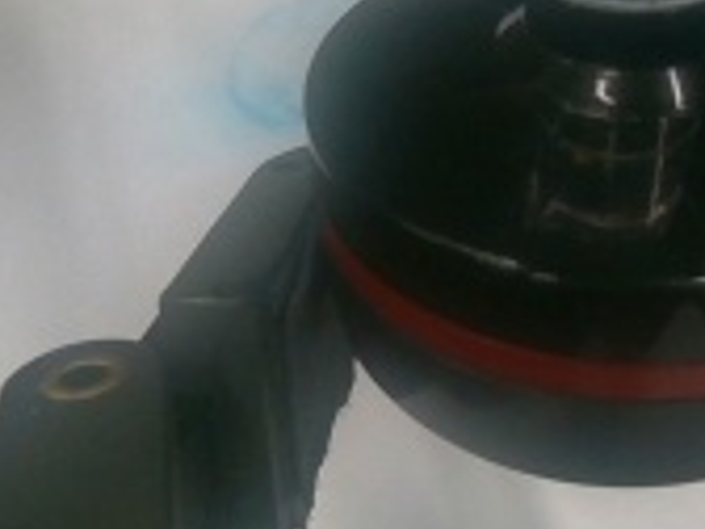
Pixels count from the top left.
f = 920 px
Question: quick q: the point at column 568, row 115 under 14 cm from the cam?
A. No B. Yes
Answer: B

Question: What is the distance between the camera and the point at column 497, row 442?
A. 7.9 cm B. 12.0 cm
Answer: A

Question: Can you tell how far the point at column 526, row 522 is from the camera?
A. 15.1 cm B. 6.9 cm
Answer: A

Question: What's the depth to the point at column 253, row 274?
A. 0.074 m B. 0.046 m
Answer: A

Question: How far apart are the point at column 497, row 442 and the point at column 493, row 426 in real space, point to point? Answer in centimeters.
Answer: 0.3 cm

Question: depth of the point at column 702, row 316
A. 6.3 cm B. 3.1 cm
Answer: A

